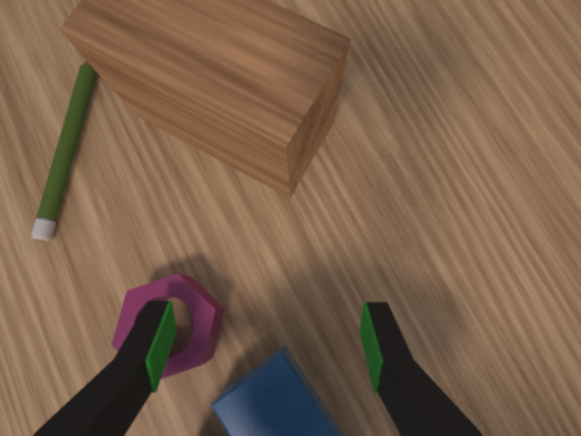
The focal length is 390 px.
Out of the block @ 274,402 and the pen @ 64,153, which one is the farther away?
The pen, I'd say.

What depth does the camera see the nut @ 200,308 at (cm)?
Its depth is about 16.0 cm.

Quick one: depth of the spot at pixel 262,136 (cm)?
12.9 cm.

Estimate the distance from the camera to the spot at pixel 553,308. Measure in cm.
Depth: 17.7 cm.

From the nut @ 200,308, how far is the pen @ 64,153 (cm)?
About 10.4 cm, straight-line.

